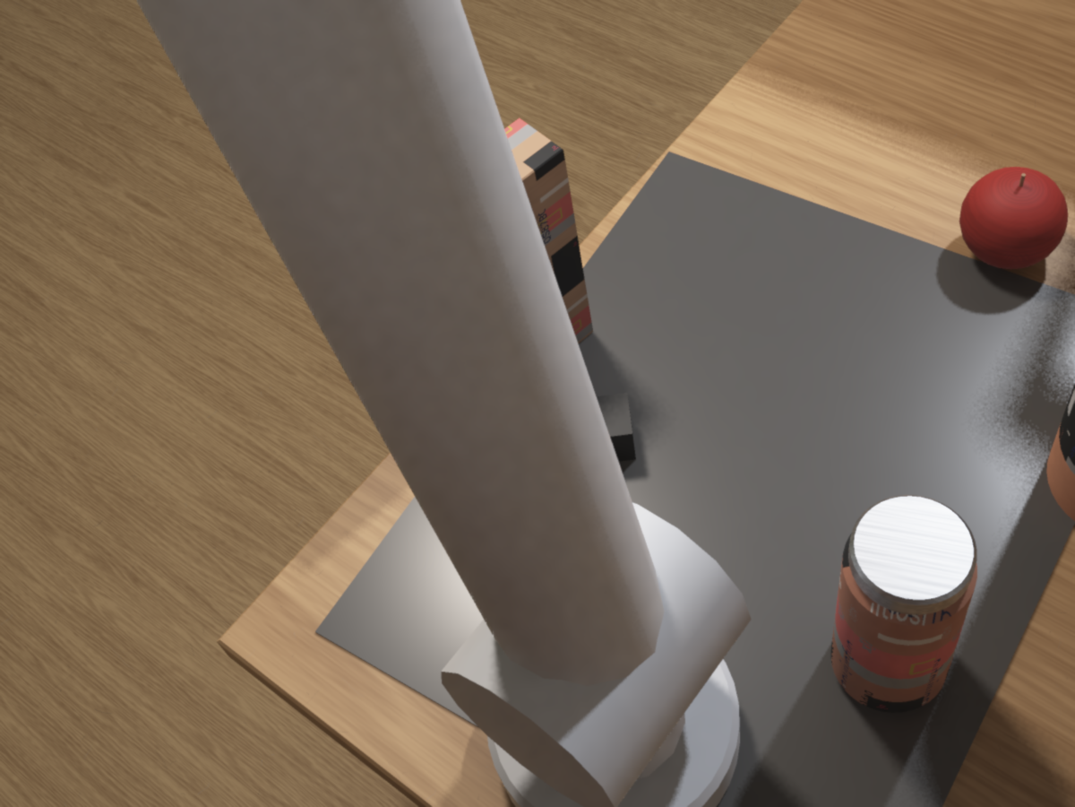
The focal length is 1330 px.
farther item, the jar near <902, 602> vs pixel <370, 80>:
The jar near <902, 602>.
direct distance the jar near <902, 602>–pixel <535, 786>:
9 in.
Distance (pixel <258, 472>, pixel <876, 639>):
50 in.
